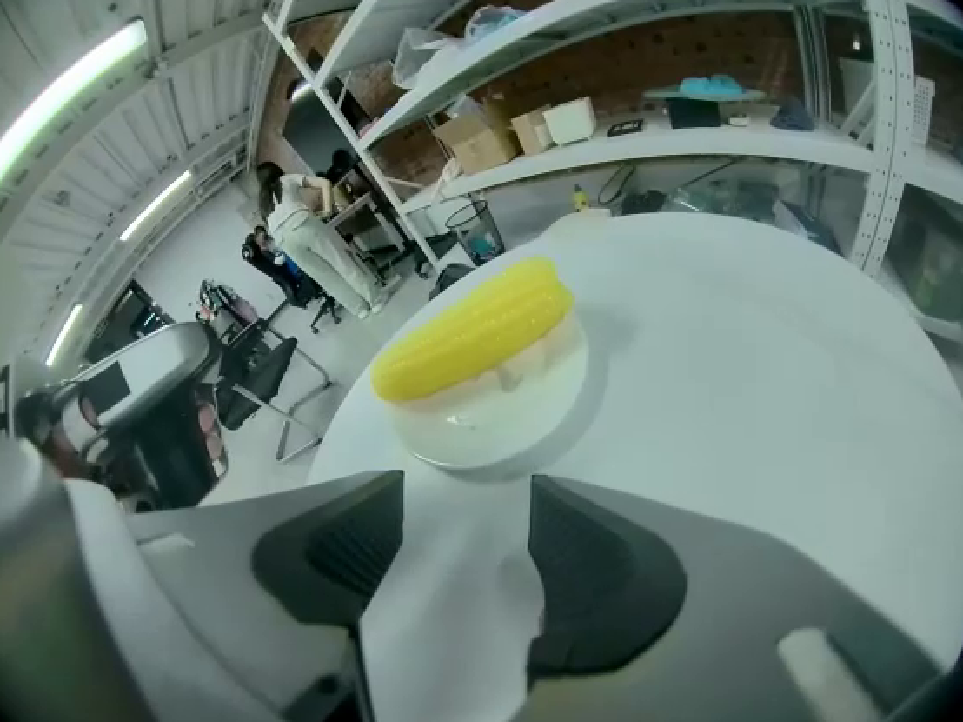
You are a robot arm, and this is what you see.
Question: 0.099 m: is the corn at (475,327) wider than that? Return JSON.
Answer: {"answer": false}

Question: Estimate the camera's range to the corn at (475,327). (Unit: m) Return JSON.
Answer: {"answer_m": 0.150}

